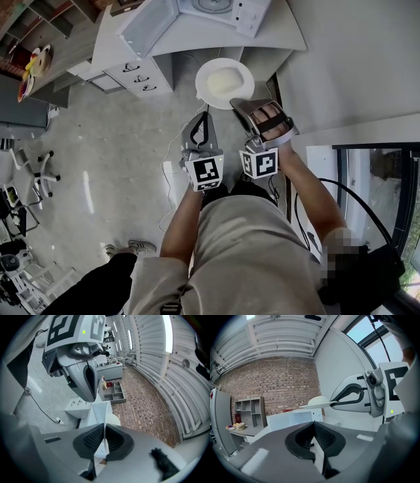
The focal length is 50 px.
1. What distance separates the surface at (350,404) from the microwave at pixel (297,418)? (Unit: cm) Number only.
76.1
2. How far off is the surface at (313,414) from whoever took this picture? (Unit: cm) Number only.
60.7
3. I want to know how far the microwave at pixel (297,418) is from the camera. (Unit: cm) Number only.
70.8
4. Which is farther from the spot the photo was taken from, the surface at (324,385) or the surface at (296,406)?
surface at (324,385)
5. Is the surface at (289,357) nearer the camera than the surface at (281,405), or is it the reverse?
surface at (281,405)
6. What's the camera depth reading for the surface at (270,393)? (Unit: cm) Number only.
80.4
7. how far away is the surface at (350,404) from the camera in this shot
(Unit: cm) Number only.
10.2
